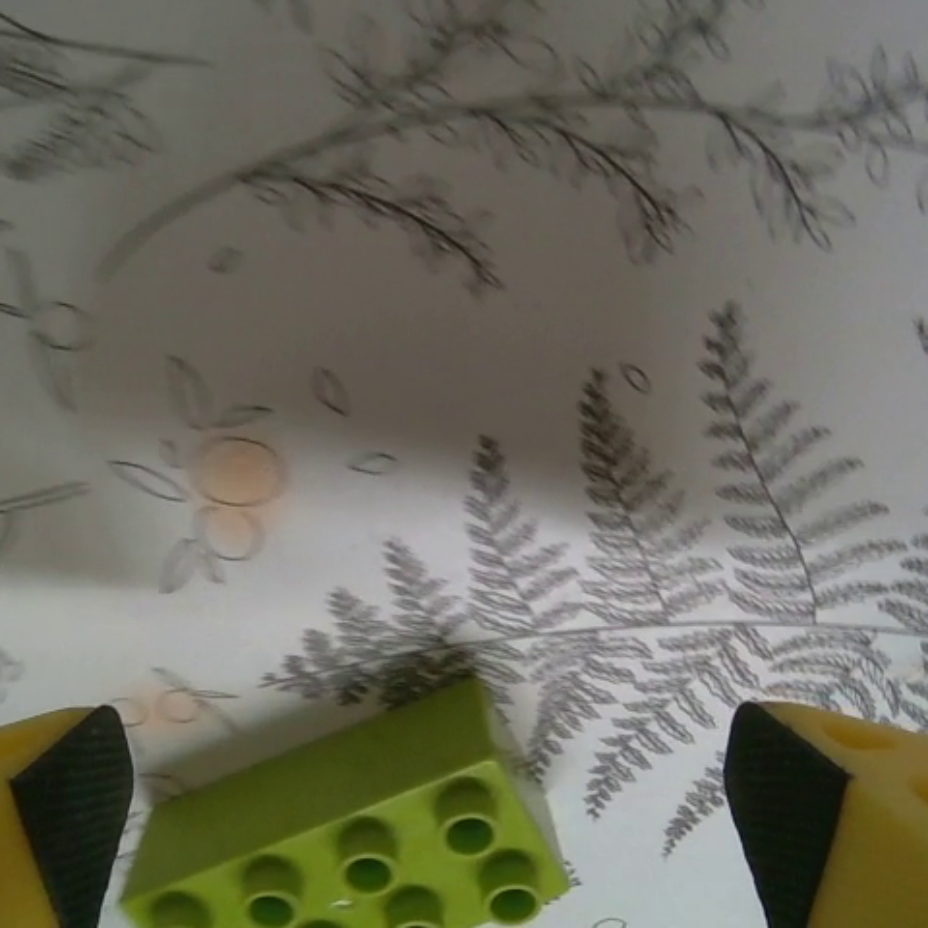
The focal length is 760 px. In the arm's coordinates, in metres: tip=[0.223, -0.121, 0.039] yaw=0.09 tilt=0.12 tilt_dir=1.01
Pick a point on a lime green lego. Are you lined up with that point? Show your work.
Lime green lego: at (403, 820)
Going straight down, the gripper lands at: (412, 622)
Offset right in the picture: about -0.004 m
Offset up in the picture: about -0.020 m
Picture right, in the arm's axes = (cos(yaw), sin(yaw)) = (cos(0.09), sin(0.09)) = (0.996, 0.090)
Picture up, in the arm's axes = (-sin(yaw), cos(yaw)) = (-0.090, 0.996)
Move = offset right * picture right + offset up * picture up = -0.004 * (0.996, 0.090) + (-0.020) * (-0.090, 0.996) = (-0.002, -0.020) m
New position = tip + move = (0.223, -0.121) + (-0.002, -0.020) = (0.221, -0.141) m
Distance to move = sqrt((-0.002)^2 + (-0.020)^2) = 0.02010 m
Lined up (within 0.02 m)? 0.02010 >= 0.02, so no
